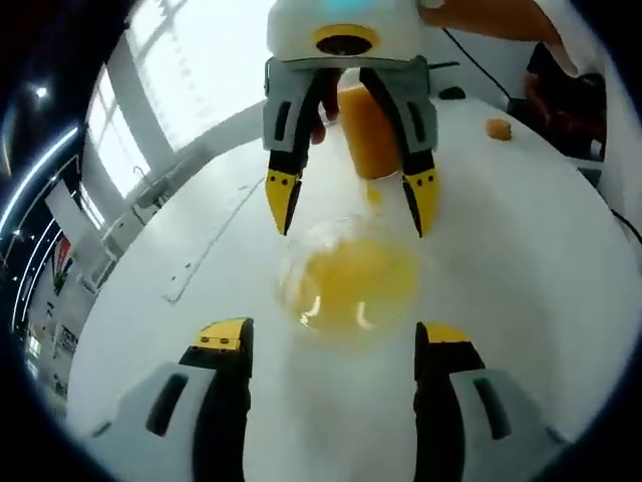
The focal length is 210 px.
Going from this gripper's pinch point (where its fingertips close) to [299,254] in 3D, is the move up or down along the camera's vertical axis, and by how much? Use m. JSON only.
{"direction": "up", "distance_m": 0.027}

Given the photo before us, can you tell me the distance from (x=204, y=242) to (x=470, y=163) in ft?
1.345

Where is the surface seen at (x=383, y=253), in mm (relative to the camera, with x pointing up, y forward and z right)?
(-19, 174, 47)

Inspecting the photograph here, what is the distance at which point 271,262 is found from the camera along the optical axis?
21.3cm

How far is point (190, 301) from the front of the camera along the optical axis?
20.8cm

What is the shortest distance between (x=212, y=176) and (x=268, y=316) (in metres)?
0.638

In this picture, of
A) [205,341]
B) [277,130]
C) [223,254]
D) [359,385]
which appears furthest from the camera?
[223,254]

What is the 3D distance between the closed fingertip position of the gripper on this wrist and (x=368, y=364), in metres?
0.045

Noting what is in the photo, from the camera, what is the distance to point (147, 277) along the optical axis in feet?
0.963

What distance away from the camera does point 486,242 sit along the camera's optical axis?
5.58 inches

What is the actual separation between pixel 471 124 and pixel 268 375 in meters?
0.508

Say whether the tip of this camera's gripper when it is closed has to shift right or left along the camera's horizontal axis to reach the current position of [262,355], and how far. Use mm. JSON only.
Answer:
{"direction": "left", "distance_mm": 48}

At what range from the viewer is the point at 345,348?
0.125 meters

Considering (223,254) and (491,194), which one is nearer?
(491,194)

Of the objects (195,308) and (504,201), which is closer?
(504,201)

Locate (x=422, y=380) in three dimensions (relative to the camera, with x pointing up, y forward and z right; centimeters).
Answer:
(-6.2, 6.6, 4.0)

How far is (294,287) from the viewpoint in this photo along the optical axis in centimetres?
17.9

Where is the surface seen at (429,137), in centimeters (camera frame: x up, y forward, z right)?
(6.1, 11.6, 6.6)

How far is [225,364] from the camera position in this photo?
6.0cm

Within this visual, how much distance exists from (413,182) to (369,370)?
124 mm

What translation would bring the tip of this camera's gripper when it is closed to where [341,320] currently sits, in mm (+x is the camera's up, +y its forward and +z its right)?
(-14, 18, 12)

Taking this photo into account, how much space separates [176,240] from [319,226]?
33.1 centimetres

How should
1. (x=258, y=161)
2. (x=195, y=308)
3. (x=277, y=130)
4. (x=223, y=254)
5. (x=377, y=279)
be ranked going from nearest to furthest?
(x=277, y=130)
(x=377, y=279)
(x=195, y=308)
(x=223, y=254)
(x=258, y=161)

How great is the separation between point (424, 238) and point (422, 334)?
0.323 feet

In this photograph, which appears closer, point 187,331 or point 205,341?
point 205,341

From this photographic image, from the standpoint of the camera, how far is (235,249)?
25.3 centimetres

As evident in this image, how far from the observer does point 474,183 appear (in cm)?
19.7
